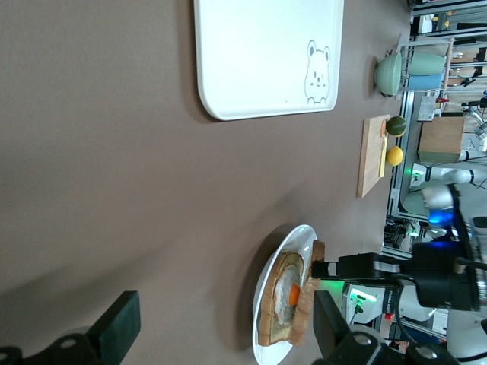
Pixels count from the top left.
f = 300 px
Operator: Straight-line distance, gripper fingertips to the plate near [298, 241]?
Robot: 337 millimeters
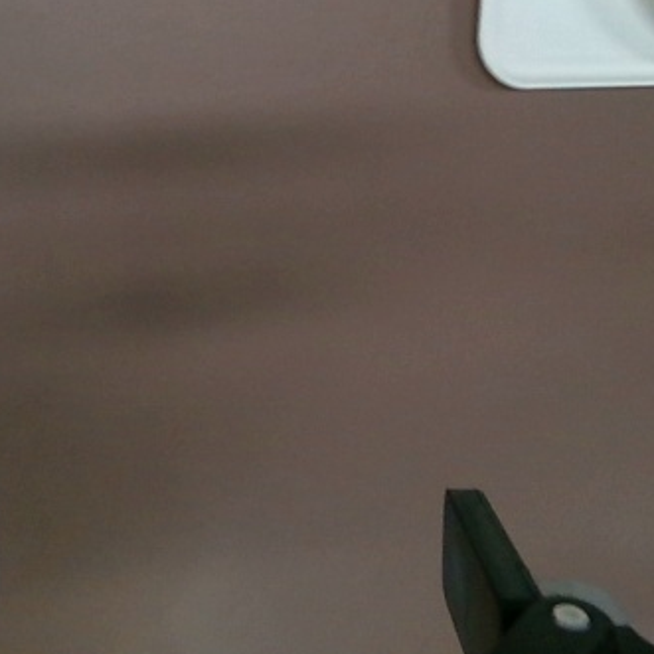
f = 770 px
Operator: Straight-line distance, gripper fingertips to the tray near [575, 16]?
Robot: 419 millimeters
